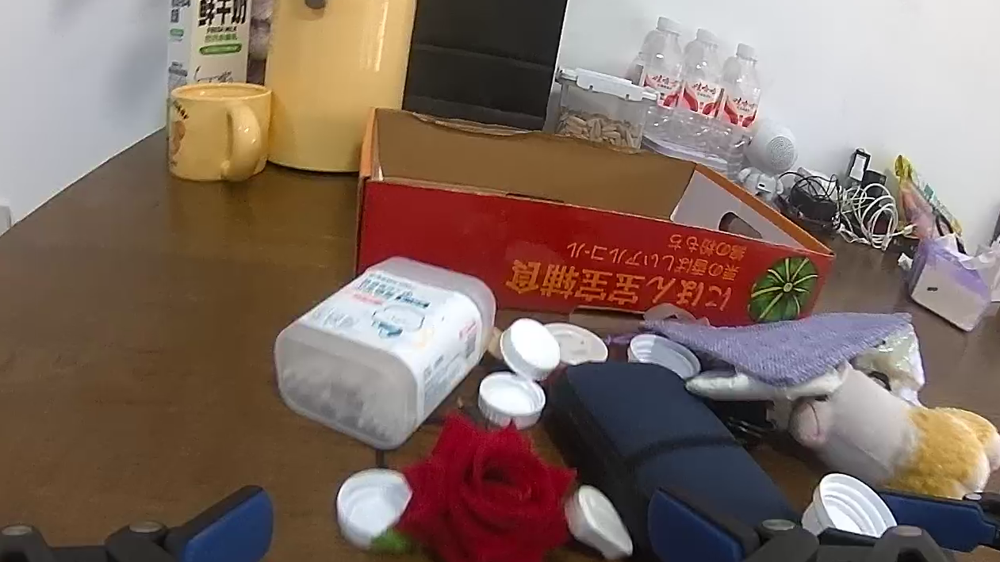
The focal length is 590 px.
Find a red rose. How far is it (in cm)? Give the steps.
Location: (486, 507)
Edge pixels: (441, 561), (531, 448)
Size in the image = √((531 - 441)² + (561 - 448)²) = 144 px
Actual size ≈ 4.7 cm
Distance from the camera = focal length · actual size / size in the image = 590 · 4.7 / 144 = 19.3 cm
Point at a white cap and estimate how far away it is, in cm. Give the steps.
Location: (530, 349)
Edge pixels: (508, 328), (551, 372)
Size in the image = √((551 - 508)² + (372 - 328)²) = 62 px
Actual size ≈ 2.9 cm
Distance from the camera = focal length · actual size / size in the image = 590 · 2.9 / 62 = 27.6 cm
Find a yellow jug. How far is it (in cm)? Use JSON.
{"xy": [345, 2], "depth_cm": 45.6}
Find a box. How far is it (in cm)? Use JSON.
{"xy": [565, 224], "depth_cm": 32.6}
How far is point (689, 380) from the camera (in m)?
0.269
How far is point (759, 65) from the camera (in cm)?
73.4
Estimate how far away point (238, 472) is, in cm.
21.1
